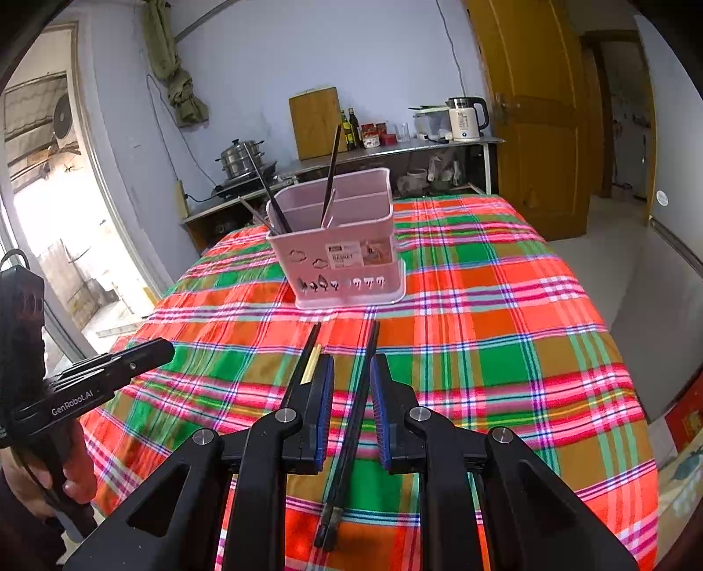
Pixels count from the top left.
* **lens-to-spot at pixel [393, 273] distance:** 12.2 inches
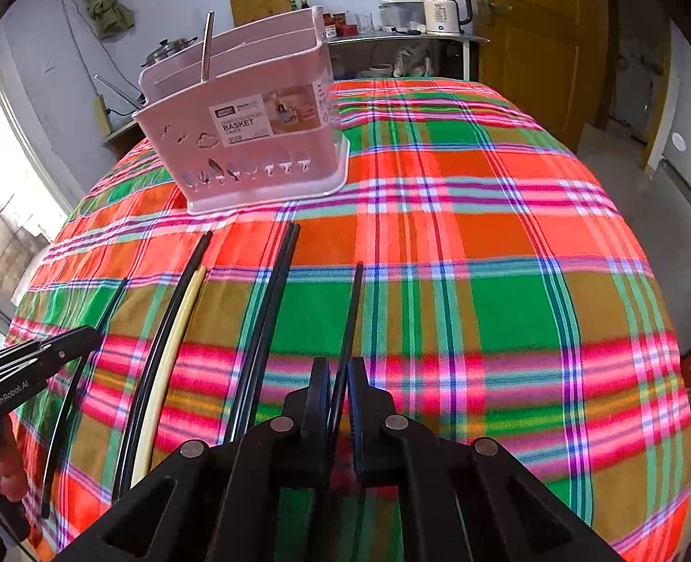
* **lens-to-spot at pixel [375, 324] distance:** 5.5 inches
